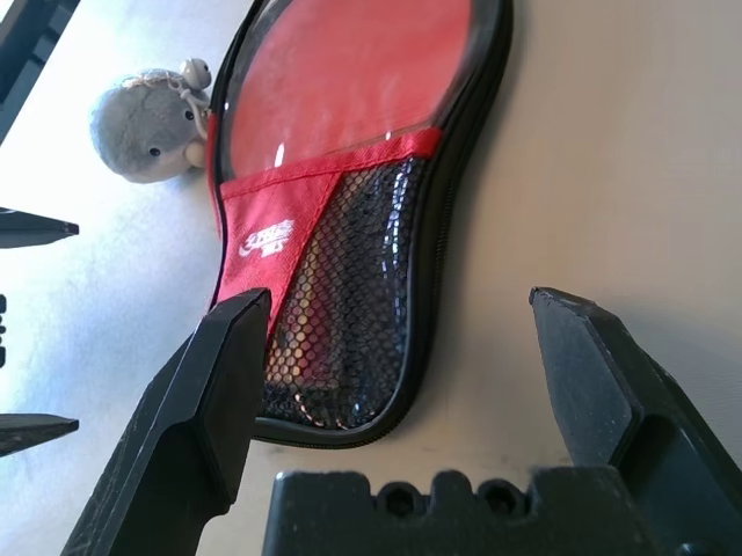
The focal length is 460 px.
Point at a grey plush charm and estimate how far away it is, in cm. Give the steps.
Pixel: (147, 122)
Endpoints: (93, 141), (207, 111)
Span in the image = √((207 - 93)² + (141 - 111)²) = 118 px
True span ≈ 7.2 cm
Depth = focal length · true span / span in the image = 460 · 7.2 / 118 = 28.1 cm
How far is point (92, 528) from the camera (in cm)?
6.3
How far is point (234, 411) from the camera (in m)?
0.096
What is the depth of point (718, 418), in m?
0.119
